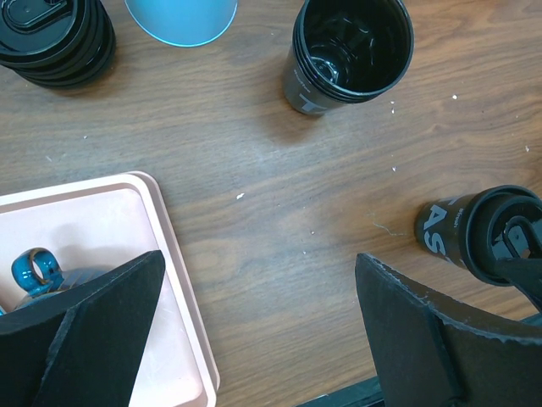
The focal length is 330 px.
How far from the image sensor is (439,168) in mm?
381

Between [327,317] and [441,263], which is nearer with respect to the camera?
[327,317]

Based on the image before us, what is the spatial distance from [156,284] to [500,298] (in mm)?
427

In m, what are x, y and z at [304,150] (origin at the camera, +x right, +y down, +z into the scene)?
(0.029, -0.058, 0.346)

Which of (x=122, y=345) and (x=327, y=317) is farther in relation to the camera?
(x=327, y=317)

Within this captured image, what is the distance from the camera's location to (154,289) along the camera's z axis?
13.8cm

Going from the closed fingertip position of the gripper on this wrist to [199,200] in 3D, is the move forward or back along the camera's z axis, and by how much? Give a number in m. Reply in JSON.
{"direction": "forward", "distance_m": 0.174}

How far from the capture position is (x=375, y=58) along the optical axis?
282 millimetres

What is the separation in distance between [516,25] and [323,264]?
38.0 cm

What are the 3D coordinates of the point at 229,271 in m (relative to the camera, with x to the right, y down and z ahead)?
(-0.046, 0.065, 0.330)

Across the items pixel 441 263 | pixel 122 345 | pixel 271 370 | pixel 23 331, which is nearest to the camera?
pixel 23 331

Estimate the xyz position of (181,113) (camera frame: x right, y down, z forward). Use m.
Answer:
(-0.092, -0.090, 0.318)

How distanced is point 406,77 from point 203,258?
0.297 meters

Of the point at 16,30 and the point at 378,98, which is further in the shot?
the point at 378,98

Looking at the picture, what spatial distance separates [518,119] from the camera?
0.406m

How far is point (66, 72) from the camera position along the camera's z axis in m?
0.255

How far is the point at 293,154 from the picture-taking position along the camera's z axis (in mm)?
343

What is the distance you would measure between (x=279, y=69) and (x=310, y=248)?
0.619ft

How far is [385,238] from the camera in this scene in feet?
1.203

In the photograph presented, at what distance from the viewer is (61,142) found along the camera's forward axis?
29.5 cm

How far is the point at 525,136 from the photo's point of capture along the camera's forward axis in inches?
16.06

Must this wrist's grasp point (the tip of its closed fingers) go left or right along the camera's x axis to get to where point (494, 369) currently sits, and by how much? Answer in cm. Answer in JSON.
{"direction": "right", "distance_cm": 4.7}

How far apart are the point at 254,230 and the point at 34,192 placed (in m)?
0.190

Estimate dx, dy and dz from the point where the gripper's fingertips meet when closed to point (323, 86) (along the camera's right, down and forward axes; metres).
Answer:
(0.042, -0.112, 0.094)

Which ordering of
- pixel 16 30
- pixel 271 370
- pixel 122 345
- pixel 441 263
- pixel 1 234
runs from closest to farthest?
pixel 122 345
pixel 16 30
pixel 1 234
pixel 271 370
pixel 441 263

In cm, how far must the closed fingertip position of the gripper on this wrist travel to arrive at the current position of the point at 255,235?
18.7

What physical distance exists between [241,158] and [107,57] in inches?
5.69
